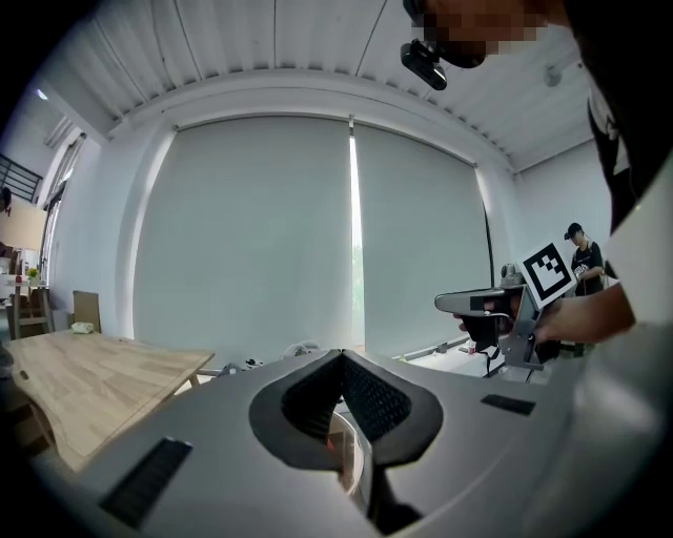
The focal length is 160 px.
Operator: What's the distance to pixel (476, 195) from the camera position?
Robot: about 144.8 cm
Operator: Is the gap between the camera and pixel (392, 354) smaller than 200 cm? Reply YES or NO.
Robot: YES
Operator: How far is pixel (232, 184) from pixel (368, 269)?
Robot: about 113.4 cm
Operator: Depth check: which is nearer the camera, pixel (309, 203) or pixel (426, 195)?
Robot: pixel (309, 203)
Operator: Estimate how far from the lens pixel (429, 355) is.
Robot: about 116.9 cm
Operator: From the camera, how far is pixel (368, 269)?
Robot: about 107.6 cm
